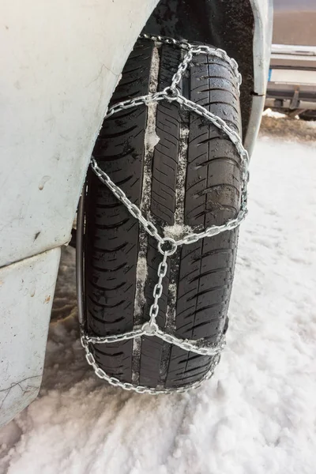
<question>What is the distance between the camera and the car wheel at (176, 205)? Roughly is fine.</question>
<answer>95 cm</answer>
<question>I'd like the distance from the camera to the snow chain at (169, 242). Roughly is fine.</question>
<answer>95 cm</answer>
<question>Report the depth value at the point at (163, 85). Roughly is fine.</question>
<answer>97 cm</answer>
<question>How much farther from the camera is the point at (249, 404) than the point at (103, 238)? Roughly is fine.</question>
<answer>21 cm</answer>
